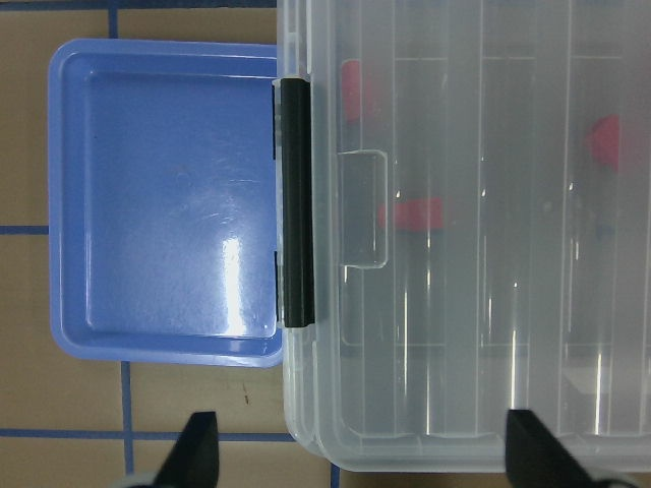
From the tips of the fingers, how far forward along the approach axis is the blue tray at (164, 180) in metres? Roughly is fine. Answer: 0.36 metres
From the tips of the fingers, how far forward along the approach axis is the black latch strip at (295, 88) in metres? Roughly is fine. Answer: 0.18 metres
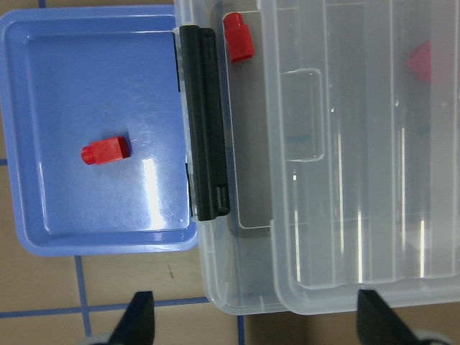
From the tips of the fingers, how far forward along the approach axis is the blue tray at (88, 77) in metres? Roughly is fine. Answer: 0.32 metres
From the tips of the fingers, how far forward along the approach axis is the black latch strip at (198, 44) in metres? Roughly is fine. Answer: 0.15 metres
